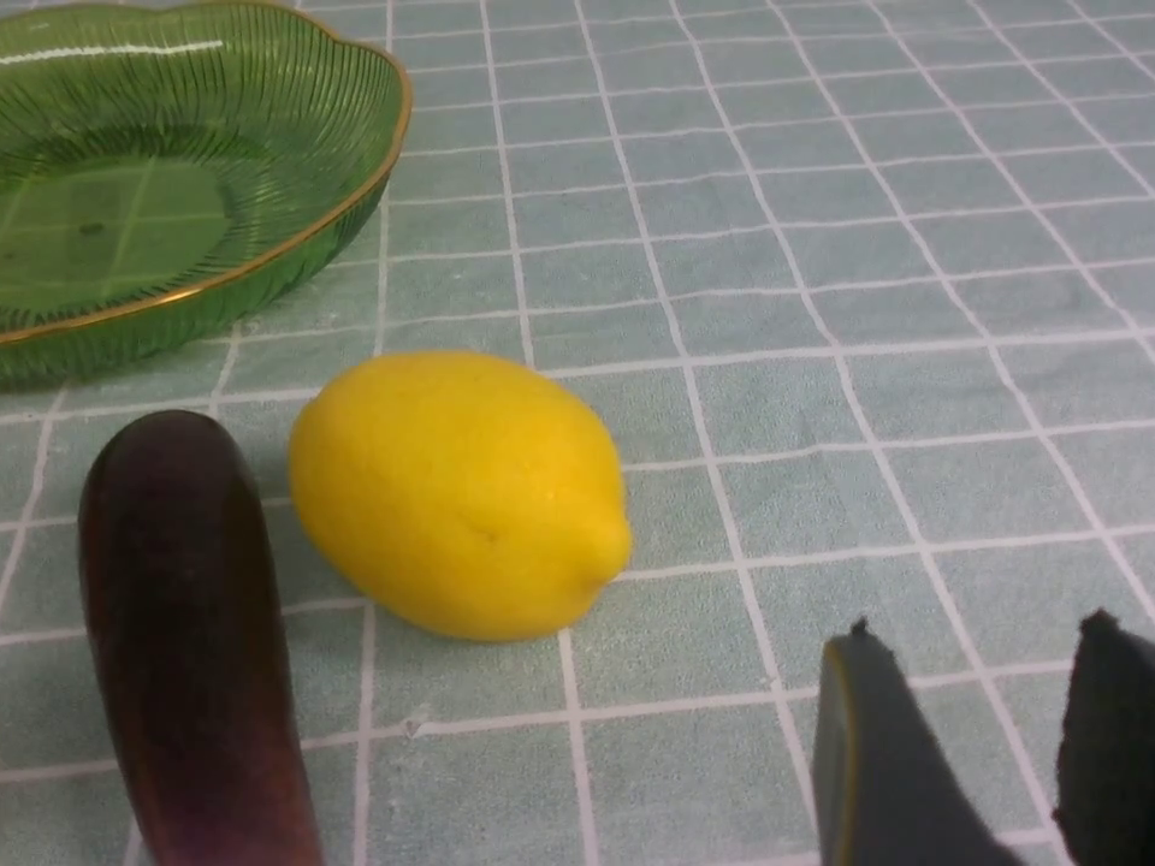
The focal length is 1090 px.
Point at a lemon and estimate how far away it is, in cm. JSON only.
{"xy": [454, 455], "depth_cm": 23.7}
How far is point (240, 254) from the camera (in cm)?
39.7
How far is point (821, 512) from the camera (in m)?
0.300
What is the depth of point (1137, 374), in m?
0.332
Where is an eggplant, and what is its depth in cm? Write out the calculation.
Position in the image: (176, 563)
Edge pixels: (94, 663), (283, 631)
Apparent size = √((283 − 94)² + (663 − 631)²) = 192 px
Physical size ≈ 3.8 cm
Depth = focal length × physical size ÷ apparent size = 1090 × 3.8 ÷ 192 = 21.6 cm
